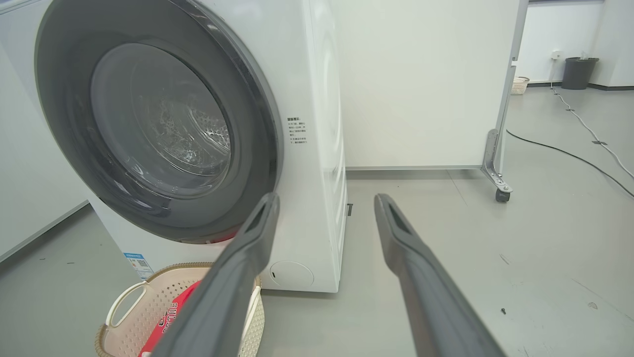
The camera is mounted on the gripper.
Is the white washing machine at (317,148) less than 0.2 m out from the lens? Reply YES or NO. NO
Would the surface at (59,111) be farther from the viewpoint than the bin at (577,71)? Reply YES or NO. NO
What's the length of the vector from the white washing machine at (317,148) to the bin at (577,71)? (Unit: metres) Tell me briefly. Looks like 3.120 m.
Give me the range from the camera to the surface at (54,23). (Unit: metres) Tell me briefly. Maybe 0.298 m.
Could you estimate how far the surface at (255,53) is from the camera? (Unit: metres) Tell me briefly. 0.344 m, roughly.
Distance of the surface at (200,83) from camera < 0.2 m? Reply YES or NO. NO
